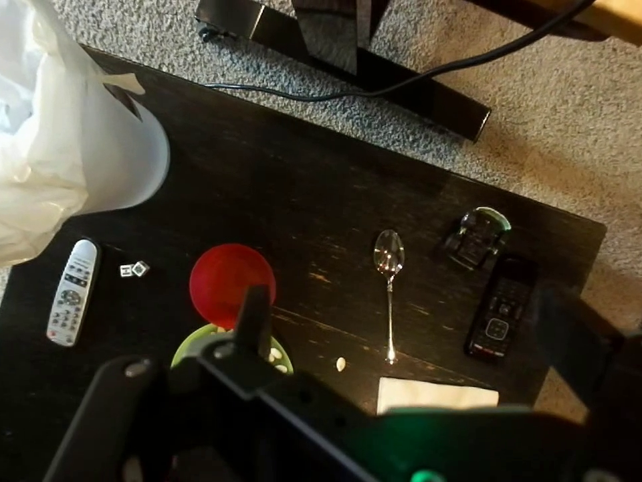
Nudging the red bowl @ (222, 278) so it sits further from the image's vertical centre line means moving it which way, right or left?
Answer: Left.
Going by the picture, should the white remote be shifted left or right to make it less off-centre?
Answer: Right.
